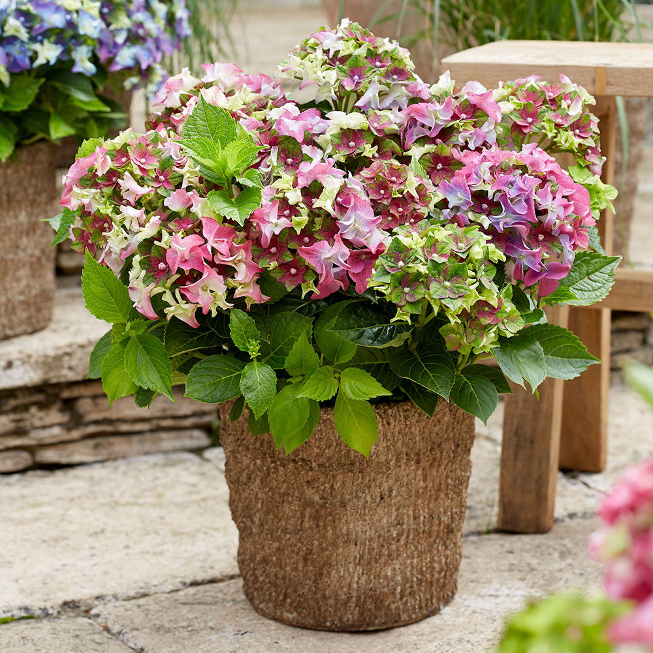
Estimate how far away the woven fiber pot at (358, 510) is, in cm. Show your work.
Endpoints: (230, 514), (465, 514)
True size ≈ 25.9 cm
Size in the image = 465 - 230 = 235 px
Focal length ≈ 2450 px
Depth = focal length * true size / size in the image = 2450 * 25.9 / 235 = 270.0 cm
